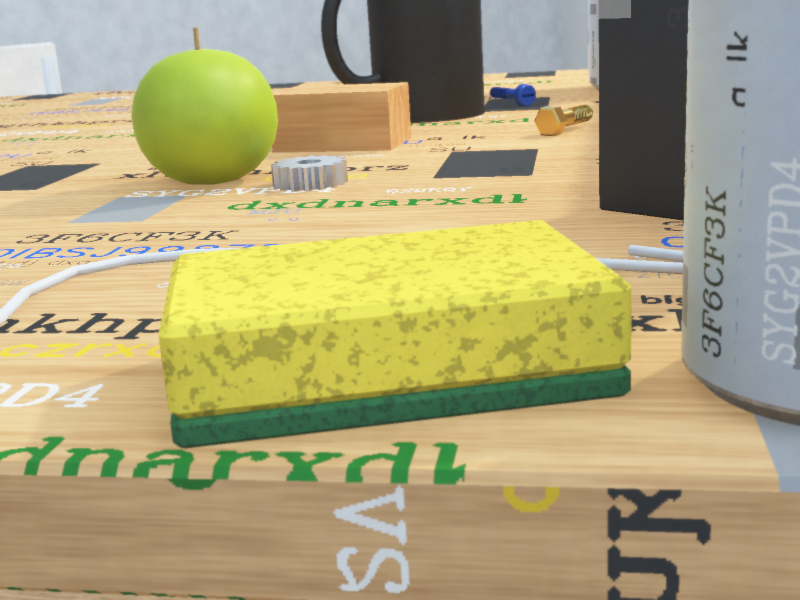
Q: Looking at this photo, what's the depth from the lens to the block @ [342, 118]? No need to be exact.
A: 566 millimetres
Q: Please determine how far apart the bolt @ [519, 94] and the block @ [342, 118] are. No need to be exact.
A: 190 millimetres
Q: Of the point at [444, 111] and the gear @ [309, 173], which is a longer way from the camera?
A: the point at [444, 111]
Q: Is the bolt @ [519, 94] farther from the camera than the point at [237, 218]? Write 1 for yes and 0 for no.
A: 1
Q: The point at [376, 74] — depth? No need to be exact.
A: 678 millimetres
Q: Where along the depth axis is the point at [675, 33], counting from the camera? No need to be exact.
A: 350 millimetres
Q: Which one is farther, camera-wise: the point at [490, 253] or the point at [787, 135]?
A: the point at [490, 253]
